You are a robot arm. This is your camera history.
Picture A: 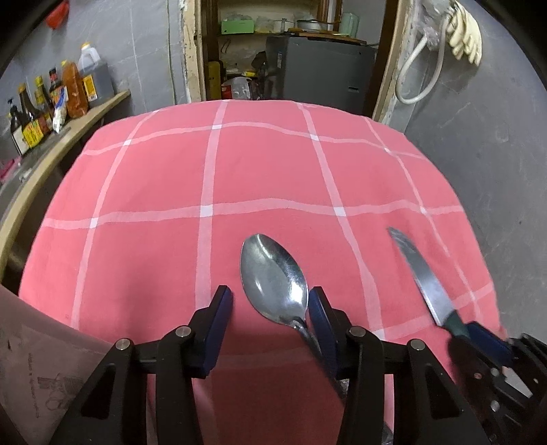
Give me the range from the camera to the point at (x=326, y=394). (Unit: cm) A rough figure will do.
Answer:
9
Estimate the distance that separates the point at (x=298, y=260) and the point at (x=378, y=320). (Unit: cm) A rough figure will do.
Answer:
7
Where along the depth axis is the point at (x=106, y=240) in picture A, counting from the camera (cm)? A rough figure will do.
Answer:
13
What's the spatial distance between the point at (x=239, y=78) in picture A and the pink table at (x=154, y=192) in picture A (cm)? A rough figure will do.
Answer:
161
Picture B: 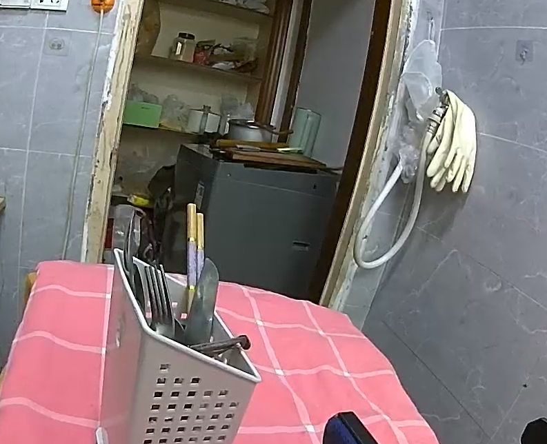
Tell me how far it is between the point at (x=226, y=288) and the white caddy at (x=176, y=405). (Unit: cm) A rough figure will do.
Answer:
44
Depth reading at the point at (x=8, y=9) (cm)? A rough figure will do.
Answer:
74
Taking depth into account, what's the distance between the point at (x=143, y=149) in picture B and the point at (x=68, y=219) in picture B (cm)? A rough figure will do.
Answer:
129
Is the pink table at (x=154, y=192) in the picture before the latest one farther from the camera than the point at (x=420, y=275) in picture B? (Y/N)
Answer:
N
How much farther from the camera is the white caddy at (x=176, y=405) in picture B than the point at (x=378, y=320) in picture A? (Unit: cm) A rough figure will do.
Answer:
10
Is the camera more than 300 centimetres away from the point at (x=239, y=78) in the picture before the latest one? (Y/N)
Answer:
N
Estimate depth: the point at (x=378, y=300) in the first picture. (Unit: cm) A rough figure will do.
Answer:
12
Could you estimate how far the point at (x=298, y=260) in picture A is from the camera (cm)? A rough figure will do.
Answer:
14
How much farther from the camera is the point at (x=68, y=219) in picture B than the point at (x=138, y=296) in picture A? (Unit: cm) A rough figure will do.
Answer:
82
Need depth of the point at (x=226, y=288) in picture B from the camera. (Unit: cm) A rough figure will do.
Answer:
65
